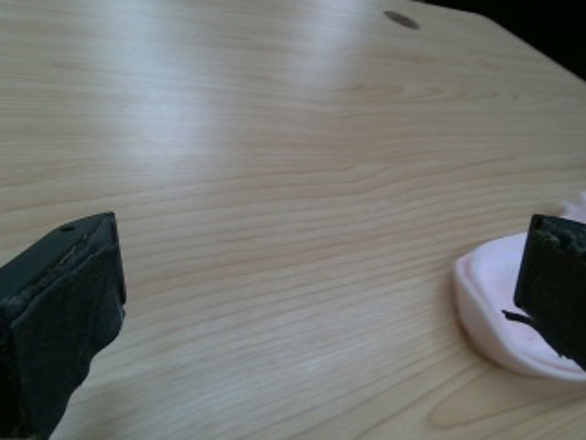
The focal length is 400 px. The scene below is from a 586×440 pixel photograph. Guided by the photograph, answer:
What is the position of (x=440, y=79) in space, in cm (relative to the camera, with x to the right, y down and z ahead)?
(14.0, -13.4, 38.3)

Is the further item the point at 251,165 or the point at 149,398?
the point at 251,165

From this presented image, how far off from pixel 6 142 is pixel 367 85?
25.1cm

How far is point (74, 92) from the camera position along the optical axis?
0.20 meters

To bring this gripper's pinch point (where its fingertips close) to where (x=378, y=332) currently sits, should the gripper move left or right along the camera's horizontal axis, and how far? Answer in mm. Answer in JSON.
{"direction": "right", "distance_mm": 28}

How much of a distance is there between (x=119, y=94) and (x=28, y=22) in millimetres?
83

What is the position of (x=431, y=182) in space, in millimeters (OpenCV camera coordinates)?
(85, -23, 248)

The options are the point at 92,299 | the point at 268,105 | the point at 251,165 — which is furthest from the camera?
the point at 268,105

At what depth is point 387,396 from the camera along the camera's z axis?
5.51 inches

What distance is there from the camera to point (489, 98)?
0.39 meters

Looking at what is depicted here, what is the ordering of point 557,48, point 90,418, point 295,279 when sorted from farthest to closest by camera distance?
1. point 557,48
2. point 295,279
3. point 90,418

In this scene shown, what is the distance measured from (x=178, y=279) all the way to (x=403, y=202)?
0.13 meters

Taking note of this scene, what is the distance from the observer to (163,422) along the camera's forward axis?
0.367 feet

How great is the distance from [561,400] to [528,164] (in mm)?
203

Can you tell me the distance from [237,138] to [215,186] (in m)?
0.04

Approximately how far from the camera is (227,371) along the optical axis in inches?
5.03

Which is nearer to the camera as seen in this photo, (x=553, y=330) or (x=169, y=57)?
(x=553, y=330)

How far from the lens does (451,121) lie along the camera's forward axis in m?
0.32

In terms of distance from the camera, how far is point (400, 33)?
448mm

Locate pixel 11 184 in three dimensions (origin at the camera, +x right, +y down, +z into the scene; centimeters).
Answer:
(-10.9, -1.4, 14.9)

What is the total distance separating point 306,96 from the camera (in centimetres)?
27.5

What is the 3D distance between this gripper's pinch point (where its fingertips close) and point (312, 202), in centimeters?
8.8

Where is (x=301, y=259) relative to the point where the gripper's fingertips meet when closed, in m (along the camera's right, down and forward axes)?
(-0.002, 0.015, 0.059)

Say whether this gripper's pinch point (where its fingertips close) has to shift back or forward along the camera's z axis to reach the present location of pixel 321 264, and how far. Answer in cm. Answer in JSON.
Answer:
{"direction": "forward", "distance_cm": 6.1}

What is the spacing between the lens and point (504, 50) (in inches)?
21.54

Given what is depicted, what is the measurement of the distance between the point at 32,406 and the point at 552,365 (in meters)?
0.18
